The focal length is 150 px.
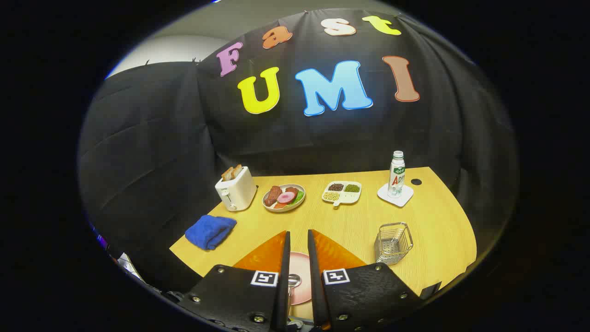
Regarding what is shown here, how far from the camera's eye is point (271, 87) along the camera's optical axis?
2.334 feet

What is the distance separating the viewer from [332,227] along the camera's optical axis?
0.450 meters

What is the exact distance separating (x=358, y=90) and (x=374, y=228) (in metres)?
0.698

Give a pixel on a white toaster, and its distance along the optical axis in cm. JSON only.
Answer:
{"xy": [236, 188], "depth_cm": 59.1}

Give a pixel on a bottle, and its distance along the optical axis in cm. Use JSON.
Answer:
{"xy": [397, 174], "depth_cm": 46.3}

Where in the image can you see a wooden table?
(442, 230)

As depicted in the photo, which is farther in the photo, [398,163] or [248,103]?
[248,103]

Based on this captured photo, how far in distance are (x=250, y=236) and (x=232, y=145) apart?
76.2 cm

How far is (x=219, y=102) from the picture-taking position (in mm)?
844

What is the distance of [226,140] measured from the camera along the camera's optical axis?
97.6 cm

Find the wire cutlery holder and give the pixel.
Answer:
[392,242]

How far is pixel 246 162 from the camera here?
1.011 meters

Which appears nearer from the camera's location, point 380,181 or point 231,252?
point 231,252

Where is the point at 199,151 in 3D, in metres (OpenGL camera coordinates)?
(-0.737, 0.180, -0.941)

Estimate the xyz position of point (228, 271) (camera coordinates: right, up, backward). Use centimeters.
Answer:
(-4.0, -6.6, -6.1)

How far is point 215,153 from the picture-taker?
1.073 meters

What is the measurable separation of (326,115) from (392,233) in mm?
668

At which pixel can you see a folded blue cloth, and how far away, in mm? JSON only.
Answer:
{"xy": [210, 230], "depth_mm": 434}

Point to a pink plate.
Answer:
[300, 289]

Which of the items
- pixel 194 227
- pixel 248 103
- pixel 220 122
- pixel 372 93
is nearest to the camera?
pixel 194 227

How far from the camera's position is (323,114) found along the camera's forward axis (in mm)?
721

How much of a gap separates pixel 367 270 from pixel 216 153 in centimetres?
124.2

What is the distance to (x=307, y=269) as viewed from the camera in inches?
11.93
